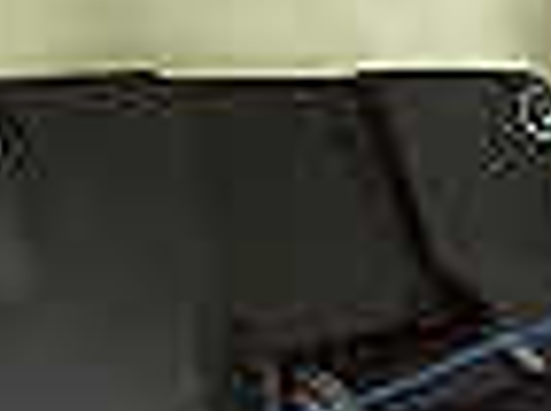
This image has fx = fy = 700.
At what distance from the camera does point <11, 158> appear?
Its depth is about 19 in.
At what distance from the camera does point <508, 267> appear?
Its depth is about 25 in.
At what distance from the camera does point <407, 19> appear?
Its depth is about 41 in.
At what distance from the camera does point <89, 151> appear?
Its depth is about 20 in.
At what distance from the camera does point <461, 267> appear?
Its depth is about 24 in.
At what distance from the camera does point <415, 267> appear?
Its depth is about 24 in.
